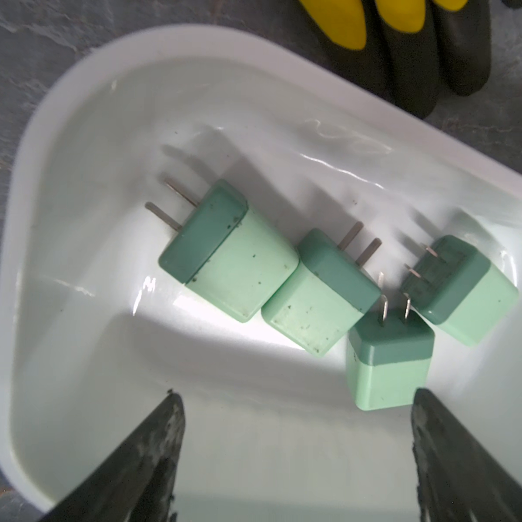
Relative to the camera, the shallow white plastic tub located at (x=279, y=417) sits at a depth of 18 cm.
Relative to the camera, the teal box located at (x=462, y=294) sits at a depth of 14 cm.
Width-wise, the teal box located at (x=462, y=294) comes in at 5 cm.
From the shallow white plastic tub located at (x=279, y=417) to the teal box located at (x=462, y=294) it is 12 cm.
